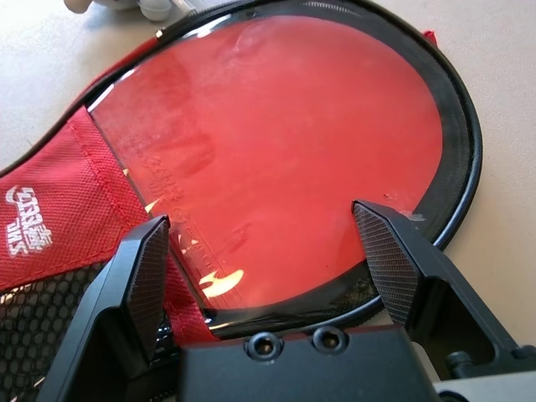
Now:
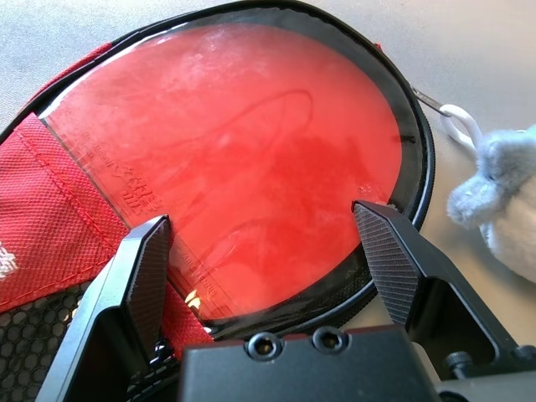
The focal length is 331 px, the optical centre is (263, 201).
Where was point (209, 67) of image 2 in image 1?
[245, 62]
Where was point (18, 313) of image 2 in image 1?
[50, 282]
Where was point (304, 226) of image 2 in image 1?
[318, 225]
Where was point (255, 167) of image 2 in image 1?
[275, 162]
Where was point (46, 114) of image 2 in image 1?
[94, 108]
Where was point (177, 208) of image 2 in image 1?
[196, 199]
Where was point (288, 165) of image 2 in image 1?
[309, 161]
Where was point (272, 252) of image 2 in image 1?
[281, 249]
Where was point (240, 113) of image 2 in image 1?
[266, 108]
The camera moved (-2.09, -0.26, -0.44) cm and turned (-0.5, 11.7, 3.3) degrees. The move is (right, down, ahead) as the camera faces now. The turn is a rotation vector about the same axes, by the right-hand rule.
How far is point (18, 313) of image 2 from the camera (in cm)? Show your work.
Same point in image 1: (50, 282)
Lens distortion: small
Without the rotation = (50, 282) rotated by (0.5, -11.7, -3.3) degrees = (-55, 309)
Disparity in x = -55 - 18 = -73 px
Pixels from centre = -55 - 263 = -318 px
Depth = (focal length · move right - pixels from centre · move ahead) / disparity = (331 · (-2.09) - (-318) · (-0.44)) / (-73) = (-691.79 - 139.92) / (-73) = -831.71 / (-73) = 11.4 cm
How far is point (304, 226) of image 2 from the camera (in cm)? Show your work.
Same point in image 1: (318, 225)
Lens distortion: small
Without the rotation = (318, 225) rotated by (0.5, -11.7, -3.3) degrees = (251, 221)
Disparity in x = 251 - 304 = -53 px
Pixels from centre = 251 - 263 = -12 px
Depth = (focal length · move right - pixels from centre · move ahead) / disparity = (331 · (-2.09) - (-12) · (-0.44)) / (-53) = (-691.79 - 5.28) / (-53) = -697.07 / (-53) = 13.2 cm
